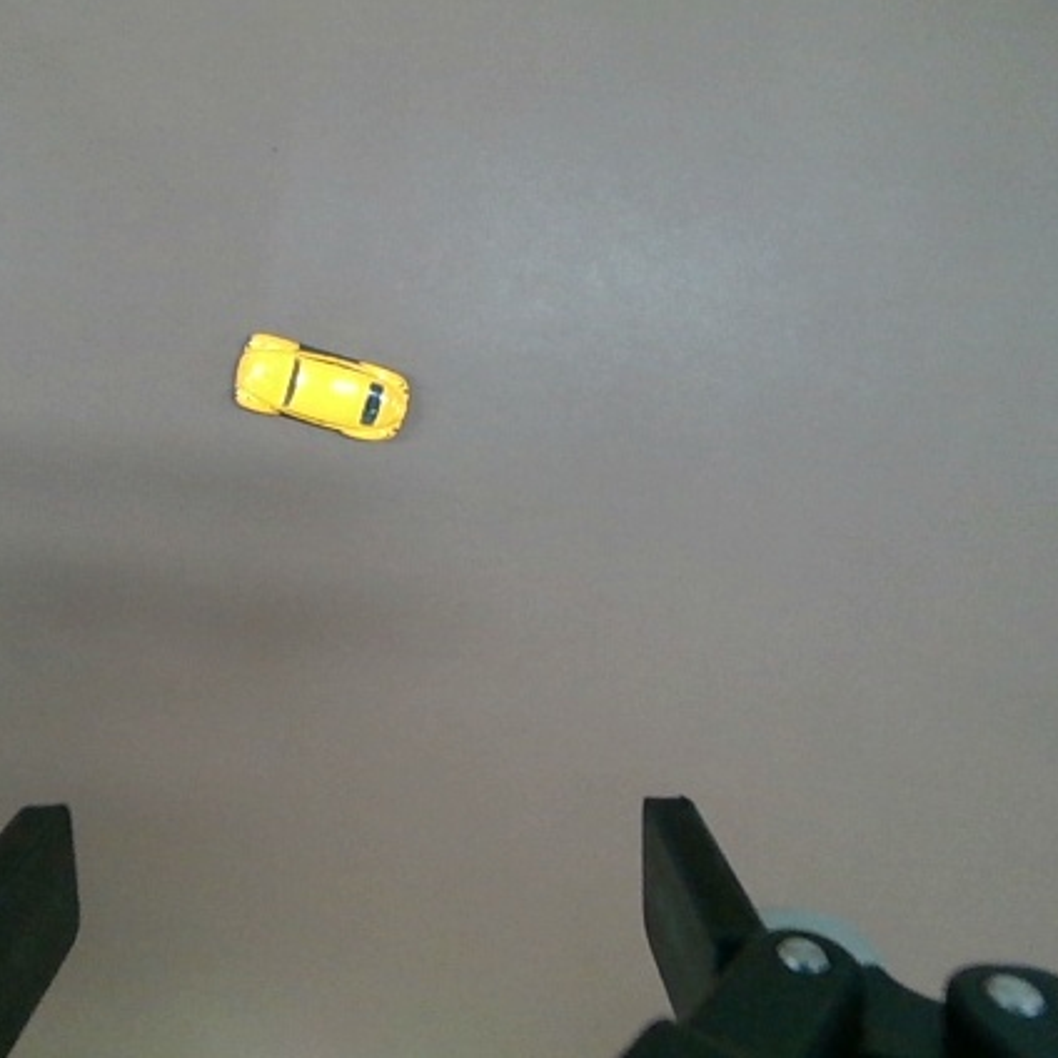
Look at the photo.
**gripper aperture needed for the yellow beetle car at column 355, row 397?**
0.044 m

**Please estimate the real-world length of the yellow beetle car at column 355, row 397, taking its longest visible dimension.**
0.106 m

